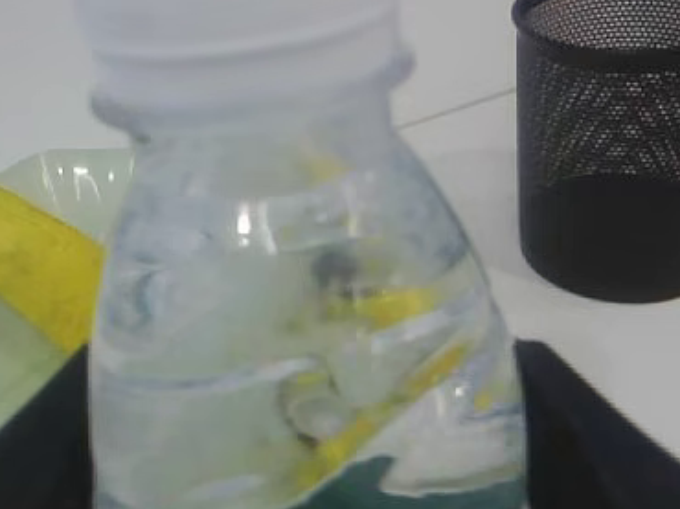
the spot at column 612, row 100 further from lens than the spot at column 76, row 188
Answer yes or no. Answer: No
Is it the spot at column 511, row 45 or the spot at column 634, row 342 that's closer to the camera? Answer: The spot at column 634, row 342 sits closer.
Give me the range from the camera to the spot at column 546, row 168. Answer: The spot at column 546, row 168 sits about 13.1 inches away.
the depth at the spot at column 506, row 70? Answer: The spot at column 506, row 70 sits about 20.0 inches away.
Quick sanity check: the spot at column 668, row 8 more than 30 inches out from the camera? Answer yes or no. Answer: No
